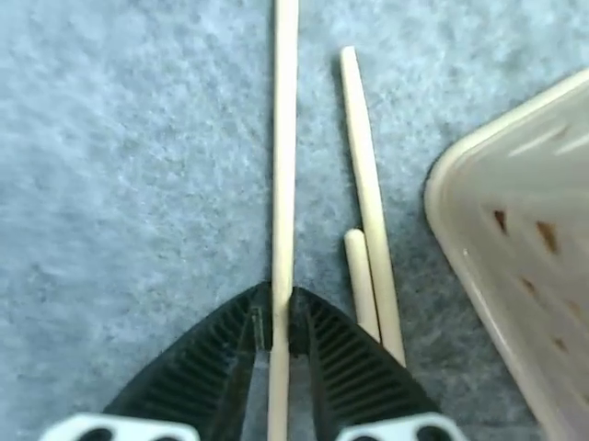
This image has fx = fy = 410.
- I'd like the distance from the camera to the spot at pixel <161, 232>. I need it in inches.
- That's 4.5 in.
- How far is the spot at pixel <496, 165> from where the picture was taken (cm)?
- Its depth is about 9.5 cm.
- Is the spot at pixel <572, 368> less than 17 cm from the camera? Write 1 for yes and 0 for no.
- 1
